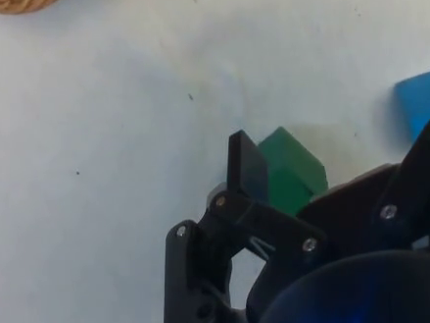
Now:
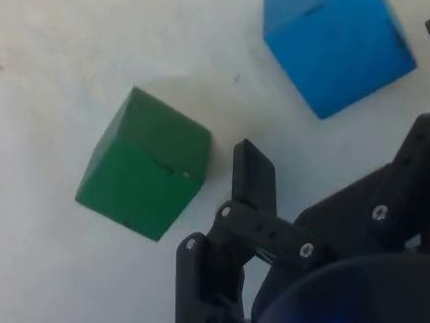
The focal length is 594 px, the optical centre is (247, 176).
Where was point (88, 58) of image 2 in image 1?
[256, 101]
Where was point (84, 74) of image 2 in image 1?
[249, 111]
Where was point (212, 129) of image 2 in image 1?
[325, 165]
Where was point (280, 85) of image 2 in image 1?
[385, 144]
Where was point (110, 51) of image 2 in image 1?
[274, 99]
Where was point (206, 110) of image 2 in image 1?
[326, 151]
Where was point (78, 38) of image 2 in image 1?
[255, 87]
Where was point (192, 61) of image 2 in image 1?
[329, 116]
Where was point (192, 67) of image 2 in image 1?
[327, 120]
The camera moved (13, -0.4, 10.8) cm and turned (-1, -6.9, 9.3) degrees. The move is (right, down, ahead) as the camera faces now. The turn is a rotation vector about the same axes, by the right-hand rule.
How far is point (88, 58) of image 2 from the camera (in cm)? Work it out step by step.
Same point in image 1: (256, 101)
Lens distortion: small
Without the rotation = (256, 101) rotated by (1, 6.9, -9.3) degrees = (315, 84)
Parallax in x = 315 − 88 = 227 px
Pixels from centre = 315 − 247 = 68 px
Depth = (focal length × move right − pixels from centre × move ahead) ÷ parallax = (594 × 13 − 68 × 10.8) ÷ 227 = (7722 − 734.4) ÷ 227 = 6987.6 ÷ 227 = 30.8 cm
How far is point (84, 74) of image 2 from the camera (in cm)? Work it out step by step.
Same point in image 1: (249, 111)
Lens distortion: small
Without the rotation = (249, 111) rotated by (1, 6.9, -9.3) degrees = (309, 95)
Parallax in x = 309 − 84 = 225 px
Pixels from centre = 309 − 247 = 62 px
Depth = (focal length × move right − pixels from centre × move ahead) ÷ parallax = (594 × 13 − 62 × 10.8) ÷ 225 = (7722 − 669.6) ÷ 225 = 7052.4 ÷ 225 = 31.3 cm
